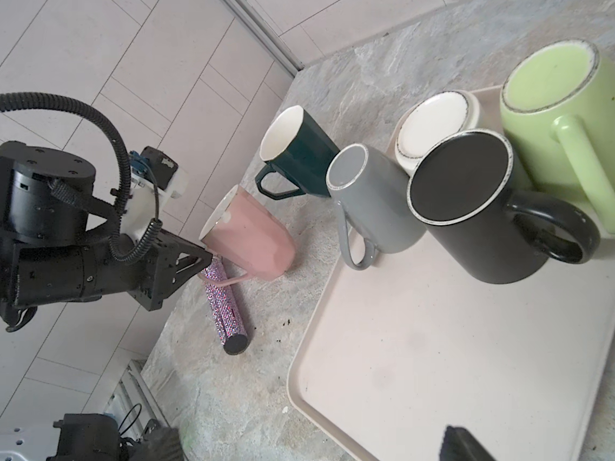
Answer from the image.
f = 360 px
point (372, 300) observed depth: 40 cm
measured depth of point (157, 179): 37 cm
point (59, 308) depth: 68 cm
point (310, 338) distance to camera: 43 cm
